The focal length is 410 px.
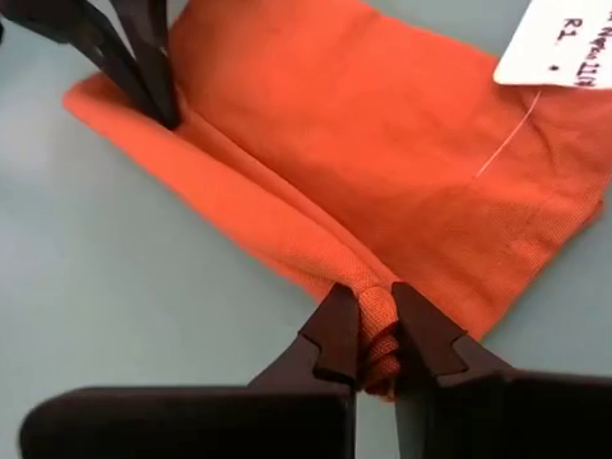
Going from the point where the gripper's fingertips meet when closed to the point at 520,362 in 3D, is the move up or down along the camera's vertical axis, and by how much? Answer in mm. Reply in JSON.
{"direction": "down", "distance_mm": 30}

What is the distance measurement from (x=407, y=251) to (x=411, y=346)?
9.4 cm

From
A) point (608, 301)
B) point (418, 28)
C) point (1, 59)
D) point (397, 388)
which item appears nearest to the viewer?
point (397, 388)

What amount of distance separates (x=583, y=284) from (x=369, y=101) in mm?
118

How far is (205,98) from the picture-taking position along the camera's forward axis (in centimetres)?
24.1

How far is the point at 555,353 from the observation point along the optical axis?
0.469 feet

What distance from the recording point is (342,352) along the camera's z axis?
2.67 inches

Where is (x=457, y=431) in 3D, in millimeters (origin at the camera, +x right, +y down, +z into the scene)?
(20, 27, 53)

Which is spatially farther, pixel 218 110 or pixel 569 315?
pixel 218 110

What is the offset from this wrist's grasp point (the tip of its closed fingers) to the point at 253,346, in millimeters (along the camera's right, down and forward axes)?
(-41, 38, 93)

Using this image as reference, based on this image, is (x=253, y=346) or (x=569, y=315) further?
(x=253, y=346)

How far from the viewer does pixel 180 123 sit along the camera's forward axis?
0.803 ft

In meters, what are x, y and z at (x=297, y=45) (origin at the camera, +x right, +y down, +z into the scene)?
(-0.004, -0.099, 0.220)

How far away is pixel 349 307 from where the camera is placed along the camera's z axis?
0.286ft

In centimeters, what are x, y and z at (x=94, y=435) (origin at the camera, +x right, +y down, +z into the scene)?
(-1.8, 1.7, 3.5)

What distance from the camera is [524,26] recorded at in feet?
0.56

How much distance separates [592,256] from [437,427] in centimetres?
12.2

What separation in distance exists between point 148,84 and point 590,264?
234 millimetres

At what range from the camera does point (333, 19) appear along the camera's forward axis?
216 mm

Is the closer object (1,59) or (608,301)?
(608,301)

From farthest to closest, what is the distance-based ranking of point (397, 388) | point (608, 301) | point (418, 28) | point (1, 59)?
point (1, 59) → point (418, 28) → point (608, 301) → point (397, 388)

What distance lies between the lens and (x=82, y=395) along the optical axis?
0.04 meters

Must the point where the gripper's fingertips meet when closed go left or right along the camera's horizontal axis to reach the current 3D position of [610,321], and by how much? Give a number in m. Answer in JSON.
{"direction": "right", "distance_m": 0.092}

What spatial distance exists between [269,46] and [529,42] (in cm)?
13.2

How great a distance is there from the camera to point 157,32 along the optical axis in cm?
22.9

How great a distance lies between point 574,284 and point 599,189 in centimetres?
3.6

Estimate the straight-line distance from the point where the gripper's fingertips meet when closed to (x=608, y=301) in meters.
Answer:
0.10
